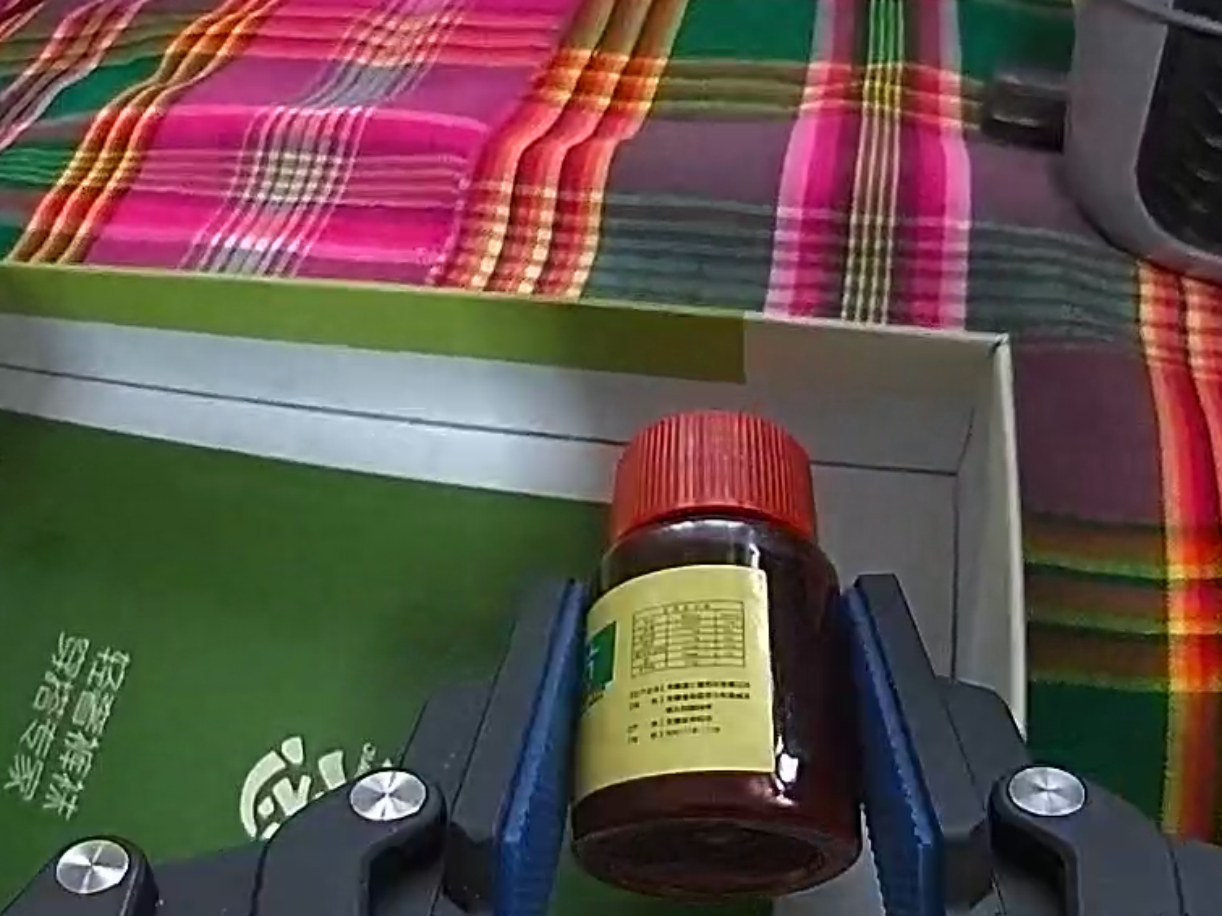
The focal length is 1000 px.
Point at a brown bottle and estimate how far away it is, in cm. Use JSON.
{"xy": [714, 733], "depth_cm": 9.3}
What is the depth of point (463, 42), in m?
0.261
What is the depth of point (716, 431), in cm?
12.6
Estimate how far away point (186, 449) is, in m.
0.172
